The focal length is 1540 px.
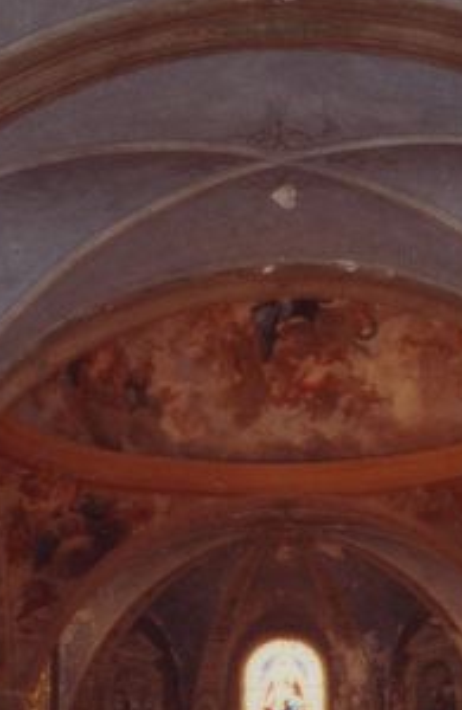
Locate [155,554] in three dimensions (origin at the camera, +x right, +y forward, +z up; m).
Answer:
(-1.21, 24.44, -3.19)

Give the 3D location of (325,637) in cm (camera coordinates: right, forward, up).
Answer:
(169, 2724, -506)

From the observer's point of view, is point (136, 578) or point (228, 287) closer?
point (228, 287)

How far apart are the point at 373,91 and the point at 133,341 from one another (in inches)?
332

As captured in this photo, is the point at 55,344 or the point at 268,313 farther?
the point at 268,313

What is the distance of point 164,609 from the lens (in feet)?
88.1

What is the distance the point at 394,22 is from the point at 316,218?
13.4ft

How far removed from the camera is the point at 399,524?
71.2 feet

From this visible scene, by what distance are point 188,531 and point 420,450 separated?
3588 mm

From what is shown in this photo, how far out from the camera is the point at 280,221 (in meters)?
15.7

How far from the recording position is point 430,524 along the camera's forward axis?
21.4 metres

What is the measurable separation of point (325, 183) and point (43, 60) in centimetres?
400

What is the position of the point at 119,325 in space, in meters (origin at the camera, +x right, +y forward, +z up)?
(-1.17, 16.37, 0.30)

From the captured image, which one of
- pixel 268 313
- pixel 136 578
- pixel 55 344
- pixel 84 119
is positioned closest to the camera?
pixel 84 119

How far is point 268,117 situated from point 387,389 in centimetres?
838

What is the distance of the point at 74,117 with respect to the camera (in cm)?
1313

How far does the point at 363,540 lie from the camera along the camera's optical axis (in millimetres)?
24558

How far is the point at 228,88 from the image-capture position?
43.9 feet

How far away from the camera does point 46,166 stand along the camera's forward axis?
14.0 meters

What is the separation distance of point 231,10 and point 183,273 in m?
4.74

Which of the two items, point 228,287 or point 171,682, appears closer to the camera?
point 228,287

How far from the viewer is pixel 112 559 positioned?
21.6 meters

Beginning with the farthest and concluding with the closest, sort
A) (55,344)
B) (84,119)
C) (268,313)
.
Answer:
(268,313) > (55,344) > (84,119)
